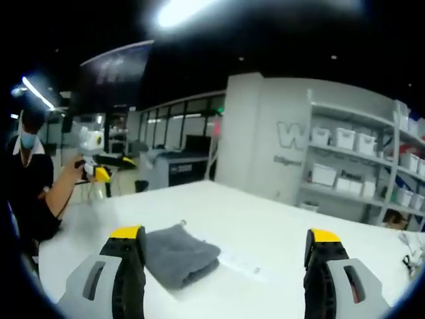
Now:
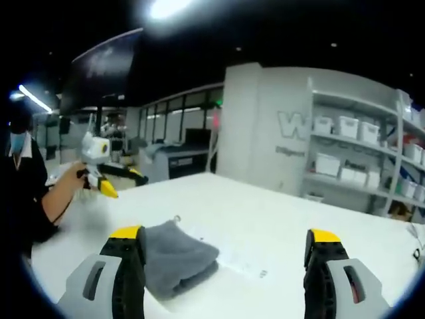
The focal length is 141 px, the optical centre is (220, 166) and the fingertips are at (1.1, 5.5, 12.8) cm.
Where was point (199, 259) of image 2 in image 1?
[204, 256]
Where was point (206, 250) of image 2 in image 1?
[209, 250]
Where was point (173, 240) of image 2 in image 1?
[181, 241]
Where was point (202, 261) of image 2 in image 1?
[206, 258]
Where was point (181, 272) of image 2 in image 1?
[189, 266]
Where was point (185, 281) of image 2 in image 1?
[192, 274]
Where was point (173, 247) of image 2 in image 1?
[181, 246]
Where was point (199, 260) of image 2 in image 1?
[204, 257]
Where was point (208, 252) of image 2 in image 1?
[210, 251]
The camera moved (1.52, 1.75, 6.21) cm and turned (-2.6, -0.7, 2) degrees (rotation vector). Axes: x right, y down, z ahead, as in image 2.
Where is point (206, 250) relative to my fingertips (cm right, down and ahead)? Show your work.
Same point in image 1: (209, 250)
Lens distortion: too large to triangulate
Depth ≈ 27.5 cm
Right of the camera ≈ -3.2 cm
Down from the camera ≈ 19.0 cm
Offset = (right, down, depth) - fingertips = (-3.2, 19.0, 27.5) - (1.1, 5.5, 12.8) = (-4.3, 13.5, 14.7) cm
Would the fingertips close on that exact spot? no
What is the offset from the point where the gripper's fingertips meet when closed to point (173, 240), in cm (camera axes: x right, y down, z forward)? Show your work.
Same point in image 1: (181, 241)
Lens distortion: too large to triangulate
Depth ≈ 29.4 cm
Right of the camera ≈ -11.5 cm
Down from the camera ≈ 18.1 cm
Offset = (right, down, depth) - fingertips = (-11.5, 18.1, 29.4) - (1.1, 5.5, 12.8) = (-12.6, 12.6, 16.6) cm
Would the fingertips close on that exact spot? no
